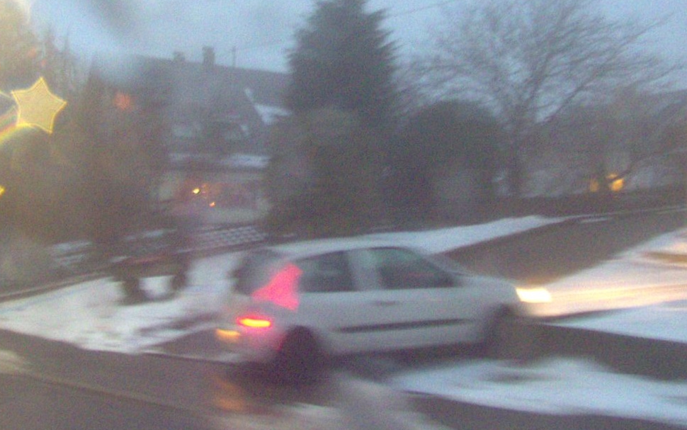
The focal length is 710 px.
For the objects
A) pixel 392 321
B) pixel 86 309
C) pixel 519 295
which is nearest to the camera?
pixel 392 321

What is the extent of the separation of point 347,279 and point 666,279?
7931 millimetres

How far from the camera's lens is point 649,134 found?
88.1ft

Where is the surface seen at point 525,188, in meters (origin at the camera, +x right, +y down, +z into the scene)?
(5.81, -0.82, 24.02)

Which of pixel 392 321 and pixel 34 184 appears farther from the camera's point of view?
pixel 34 184

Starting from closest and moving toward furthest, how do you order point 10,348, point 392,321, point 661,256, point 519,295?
point 392,321
point 519,295
point 10,348
point 661,256

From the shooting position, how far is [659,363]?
6434 mm

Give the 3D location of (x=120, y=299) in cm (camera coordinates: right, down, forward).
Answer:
(-401, 147, 1225)

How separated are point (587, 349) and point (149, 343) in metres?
5.76

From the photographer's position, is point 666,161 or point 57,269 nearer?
point 57,269

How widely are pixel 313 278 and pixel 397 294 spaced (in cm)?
96

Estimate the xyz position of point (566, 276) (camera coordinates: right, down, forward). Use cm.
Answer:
(402, 112, 1359)

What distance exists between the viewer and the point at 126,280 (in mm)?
12054

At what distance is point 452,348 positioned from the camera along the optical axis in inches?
317

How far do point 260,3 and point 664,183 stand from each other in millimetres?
30792

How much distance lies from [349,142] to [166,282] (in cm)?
473

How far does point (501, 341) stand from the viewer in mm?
8026

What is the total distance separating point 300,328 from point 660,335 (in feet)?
10.6

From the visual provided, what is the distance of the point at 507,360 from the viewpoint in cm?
804

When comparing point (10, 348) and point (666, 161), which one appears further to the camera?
point (666, 161)

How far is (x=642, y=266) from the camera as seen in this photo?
1490 cm

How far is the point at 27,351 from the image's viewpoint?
30.4 ft

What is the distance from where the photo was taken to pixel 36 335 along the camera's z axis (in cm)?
1059
